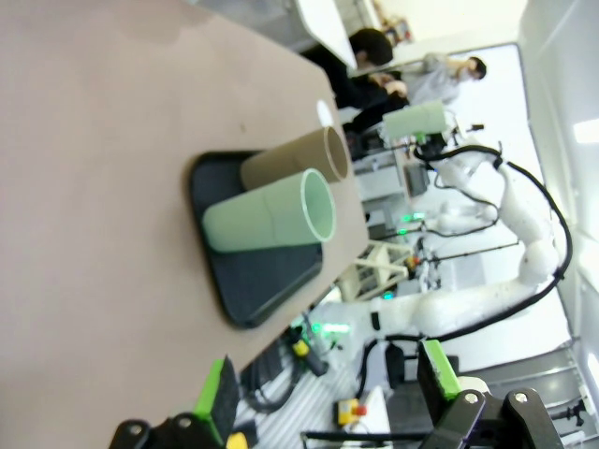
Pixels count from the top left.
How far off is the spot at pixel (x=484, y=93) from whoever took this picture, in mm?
I'd estimate 2754 mm.
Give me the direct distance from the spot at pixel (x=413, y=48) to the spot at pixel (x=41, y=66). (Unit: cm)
348 cm or so.
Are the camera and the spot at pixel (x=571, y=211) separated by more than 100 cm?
yes
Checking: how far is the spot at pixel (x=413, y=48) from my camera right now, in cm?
That's 297 cm.
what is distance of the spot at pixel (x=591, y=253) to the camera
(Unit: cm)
Looks like 243 cm.
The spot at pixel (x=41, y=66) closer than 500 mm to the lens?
yes
